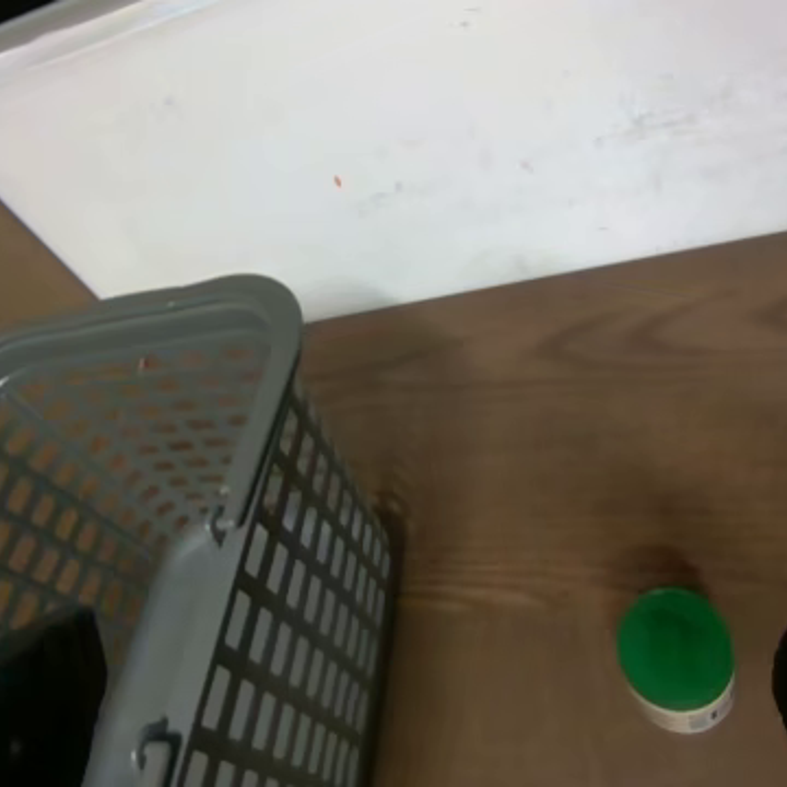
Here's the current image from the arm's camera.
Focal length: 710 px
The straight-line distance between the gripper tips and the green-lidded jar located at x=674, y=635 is 0.367 meters.
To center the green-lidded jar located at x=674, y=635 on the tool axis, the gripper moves 0.142 meters right and 0.238 meters down.
